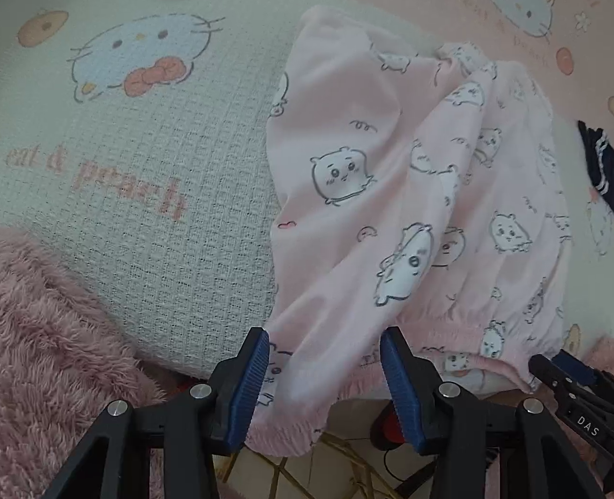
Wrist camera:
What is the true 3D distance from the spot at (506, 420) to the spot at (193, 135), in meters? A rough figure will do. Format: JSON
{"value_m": 0.21}
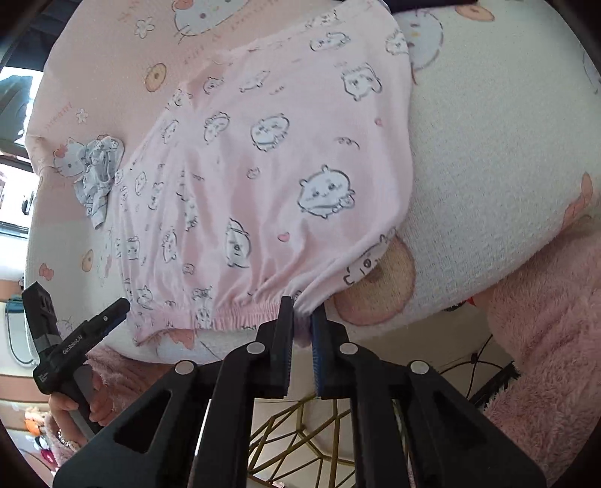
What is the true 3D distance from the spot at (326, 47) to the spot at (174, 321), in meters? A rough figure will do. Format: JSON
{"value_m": 0.32}
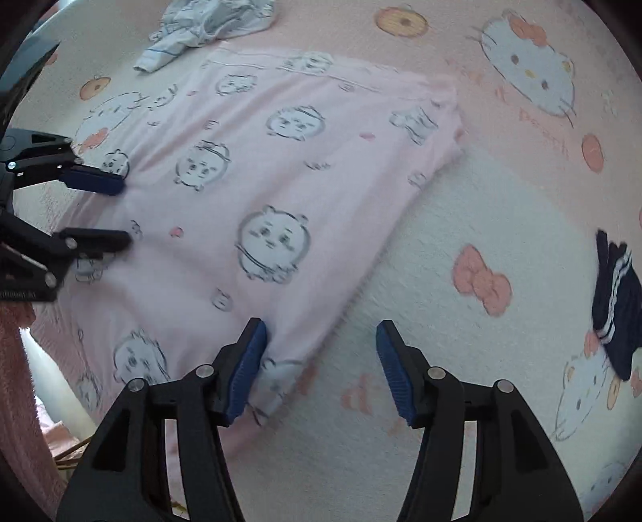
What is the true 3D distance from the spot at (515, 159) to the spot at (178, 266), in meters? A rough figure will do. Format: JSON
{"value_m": 0.33}
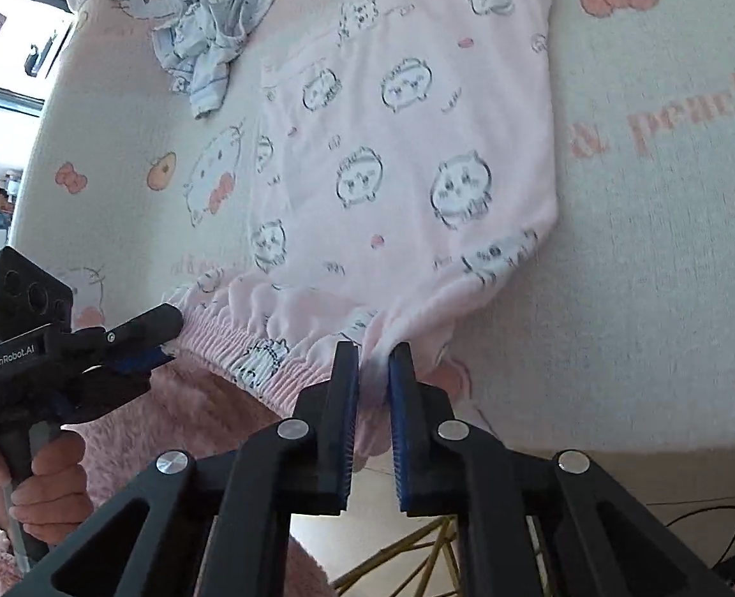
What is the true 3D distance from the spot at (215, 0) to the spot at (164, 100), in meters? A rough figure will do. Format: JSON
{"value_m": 0.21}
